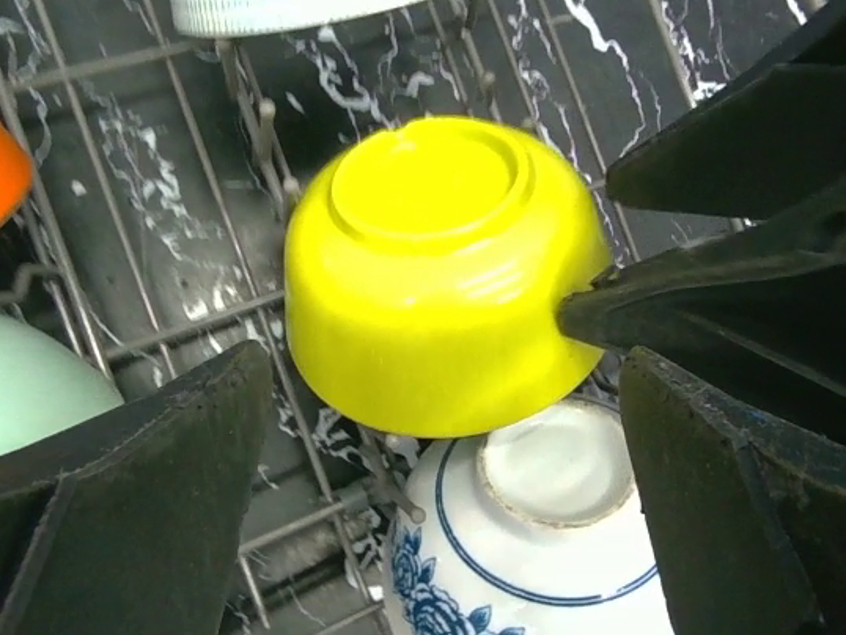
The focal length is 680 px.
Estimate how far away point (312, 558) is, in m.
0.304
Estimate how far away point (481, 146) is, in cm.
20.8
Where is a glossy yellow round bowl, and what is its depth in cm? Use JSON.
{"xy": [444, 241], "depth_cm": 17.9}
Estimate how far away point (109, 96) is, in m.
0.299
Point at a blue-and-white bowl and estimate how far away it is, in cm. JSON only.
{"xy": [518, 571], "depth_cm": 18.4}
